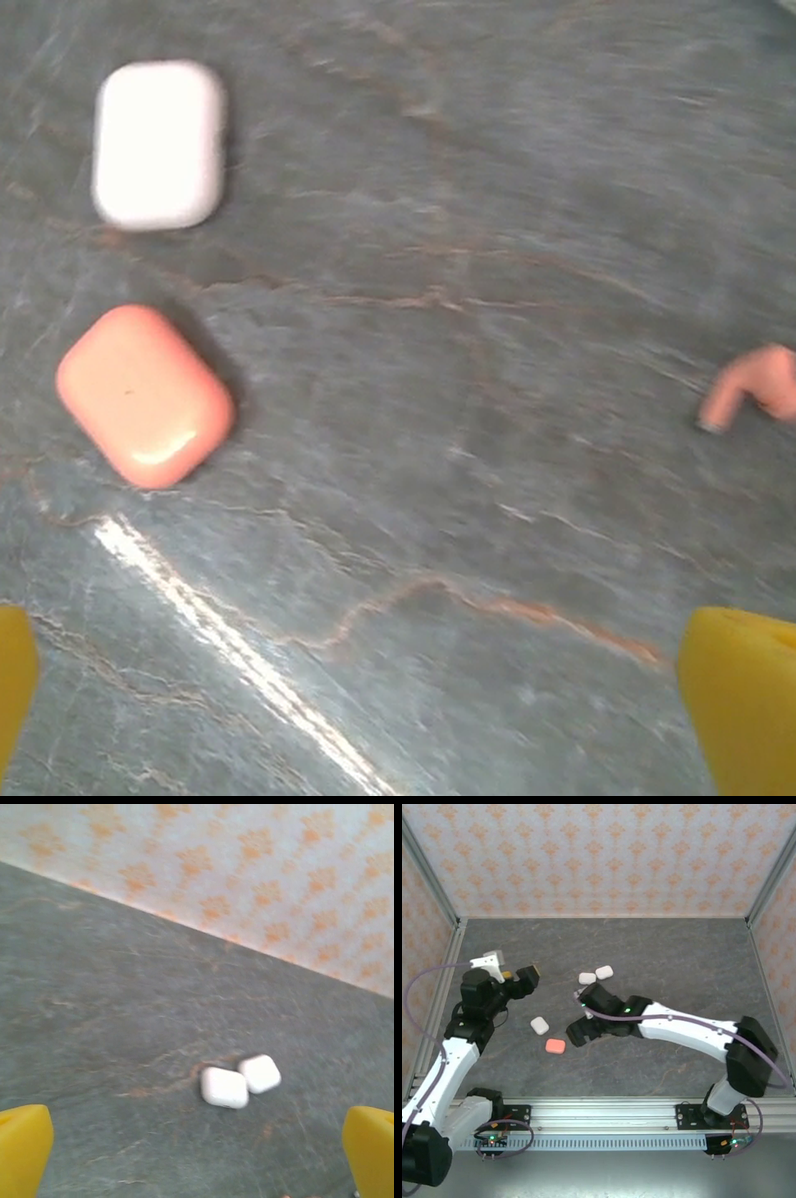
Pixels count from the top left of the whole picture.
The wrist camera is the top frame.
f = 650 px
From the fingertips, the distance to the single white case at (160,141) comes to 18.8 cm.
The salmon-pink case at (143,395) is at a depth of 21.2 cm.
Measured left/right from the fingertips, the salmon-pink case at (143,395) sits 6.9 cm left.
